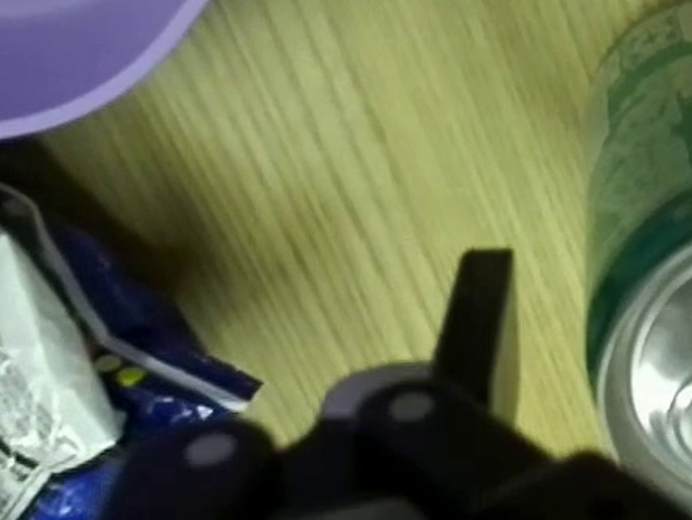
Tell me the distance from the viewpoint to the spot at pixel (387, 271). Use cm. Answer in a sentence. From where the picture was taken, the spot at pixel (387, 271) is about 27.5 centimetres away.
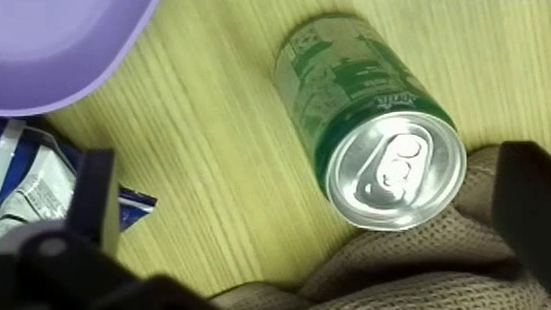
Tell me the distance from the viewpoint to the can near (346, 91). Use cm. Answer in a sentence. From where the picture was taken, the can near (346, 91) is about 28.2 centimetres away.
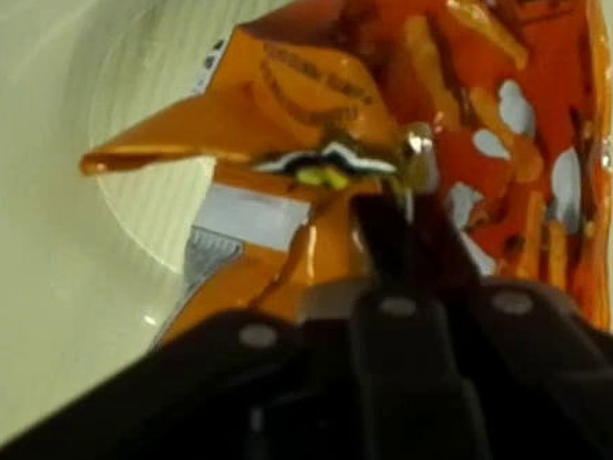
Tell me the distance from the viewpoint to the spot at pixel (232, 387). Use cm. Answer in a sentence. From where the picture was taken, the spot at pixel (232, 387) is about 11.3 centimetres away.
